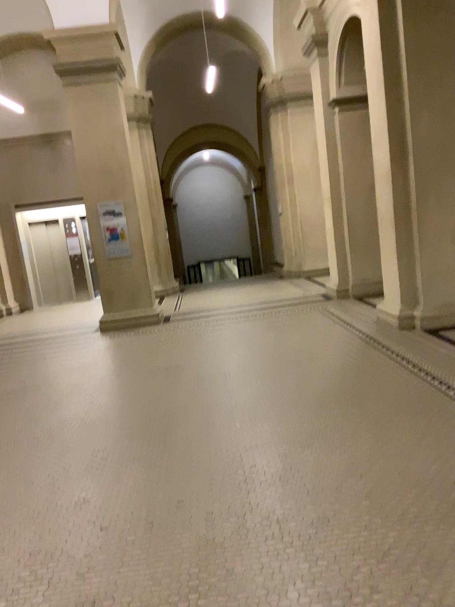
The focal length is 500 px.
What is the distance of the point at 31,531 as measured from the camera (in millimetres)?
2615

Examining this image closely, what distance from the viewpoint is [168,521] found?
253 centimetres

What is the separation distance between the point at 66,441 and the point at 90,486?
0.80 meters

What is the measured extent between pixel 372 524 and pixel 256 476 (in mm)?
745

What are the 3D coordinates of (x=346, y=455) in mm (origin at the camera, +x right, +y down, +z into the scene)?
(703, 931, 2953)

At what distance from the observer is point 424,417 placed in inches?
130

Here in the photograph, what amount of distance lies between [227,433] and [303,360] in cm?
157

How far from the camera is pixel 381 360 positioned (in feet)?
14.8

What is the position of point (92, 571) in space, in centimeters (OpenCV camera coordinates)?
(-60, 122, 223)

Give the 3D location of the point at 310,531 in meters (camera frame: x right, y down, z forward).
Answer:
(0.39, 1.08, 2.31)

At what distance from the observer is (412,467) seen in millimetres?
2736

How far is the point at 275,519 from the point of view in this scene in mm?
2439

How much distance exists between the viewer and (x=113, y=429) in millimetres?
3812

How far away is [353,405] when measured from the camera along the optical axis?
3645mm

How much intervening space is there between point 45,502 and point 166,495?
28.3 inches

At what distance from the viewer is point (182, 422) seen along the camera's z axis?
12.4ft
